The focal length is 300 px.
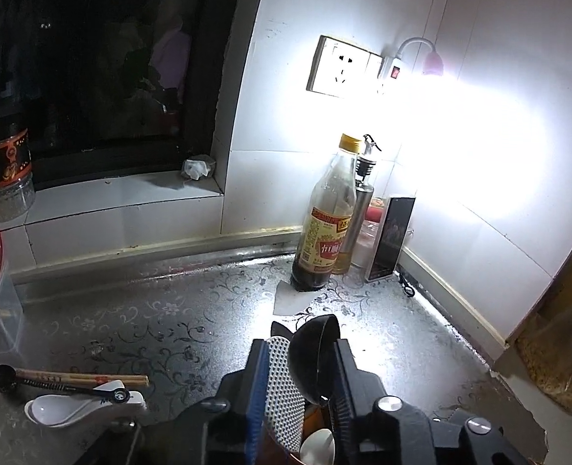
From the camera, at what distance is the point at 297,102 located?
1.300ft

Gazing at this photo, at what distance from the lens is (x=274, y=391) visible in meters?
0.137

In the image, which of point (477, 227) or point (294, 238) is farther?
point (294, 238)

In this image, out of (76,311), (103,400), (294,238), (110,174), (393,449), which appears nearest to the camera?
(393,449)

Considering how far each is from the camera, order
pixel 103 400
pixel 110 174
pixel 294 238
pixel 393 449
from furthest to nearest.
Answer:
pixel 294 238 > pixel 110 174 > pixel 103 400 > pixel 393 449

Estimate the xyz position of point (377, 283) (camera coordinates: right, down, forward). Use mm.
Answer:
(166, 90, 521)

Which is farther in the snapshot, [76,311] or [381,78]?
[381,78]

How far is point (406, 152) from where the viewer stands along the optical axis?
0.531m

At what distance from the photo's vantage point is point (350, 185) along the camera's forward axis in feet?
1.325

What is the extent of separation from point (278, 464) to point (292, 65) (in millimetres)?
428

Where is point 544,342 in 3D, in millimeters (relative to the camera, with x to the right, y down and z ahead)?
(493, 190, 383)

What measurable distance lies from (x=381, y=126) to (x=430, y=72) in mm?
154

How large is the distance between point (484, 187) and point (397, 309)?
252mm

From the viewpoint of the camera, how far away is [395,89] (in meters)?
0.428

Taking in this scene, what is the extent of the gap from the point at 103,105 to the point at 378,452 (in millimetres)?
519

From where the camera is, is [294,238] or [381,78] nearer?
[381,78]

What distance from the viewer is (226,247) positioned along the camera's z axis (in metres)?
0.466

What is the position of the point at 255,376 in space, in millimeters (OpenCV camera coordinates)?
(-10, 45, 88)

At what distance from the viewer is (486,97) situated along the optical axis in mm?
370

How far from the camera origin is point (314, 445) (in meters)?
0.154

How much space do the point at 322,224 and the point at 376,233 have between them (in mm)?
124

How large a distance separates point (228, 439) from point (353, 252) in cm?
47.9

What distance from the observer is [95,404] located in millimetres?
224
